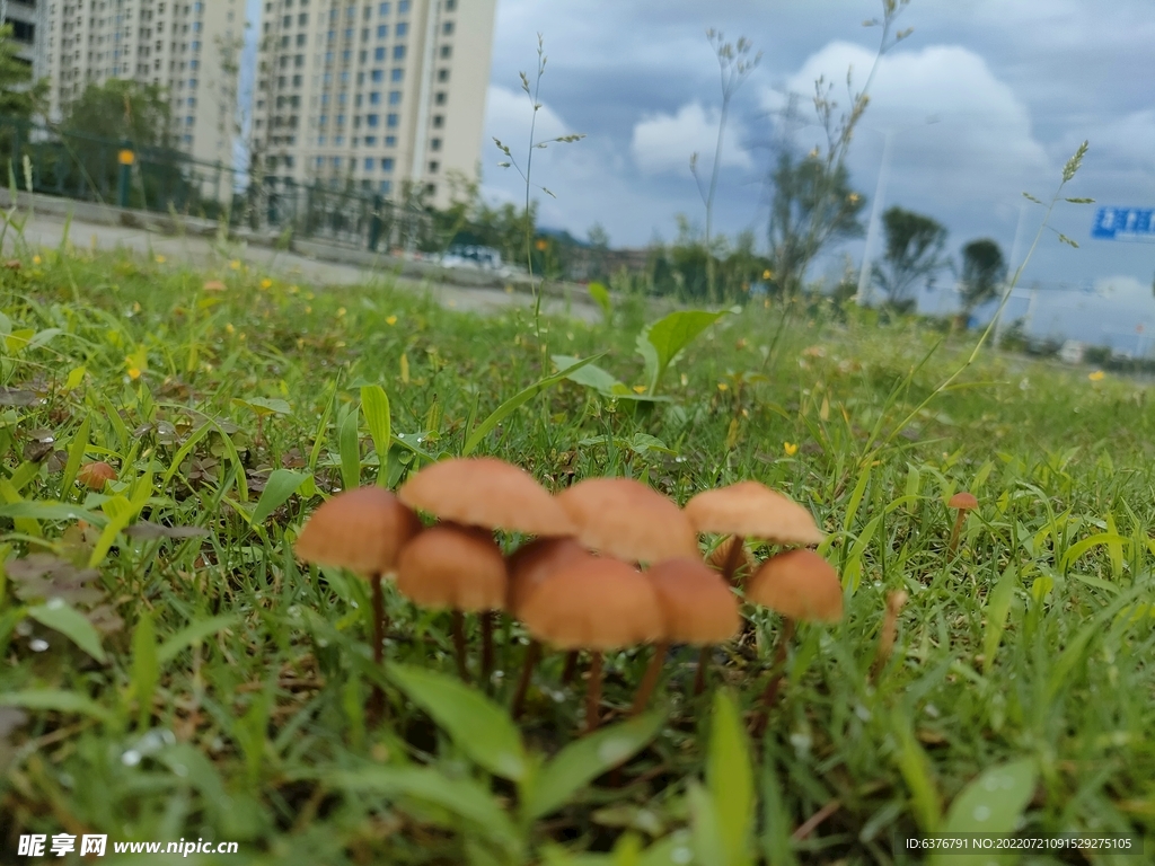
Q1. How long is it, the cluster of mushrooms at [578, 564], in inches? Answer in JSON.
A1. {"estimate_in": 3.3}

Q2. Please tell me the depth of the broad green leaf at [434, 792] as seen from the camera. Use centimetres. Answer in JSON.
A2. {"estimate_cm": 12.3}

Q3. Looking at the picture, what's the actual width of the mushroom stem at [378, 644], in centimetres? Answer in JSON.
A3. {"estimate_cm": 0.2}

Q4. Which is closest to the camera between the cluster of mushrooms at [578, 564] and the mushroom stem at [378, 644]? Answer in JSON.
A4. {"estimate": "cluster of mushrooms"}

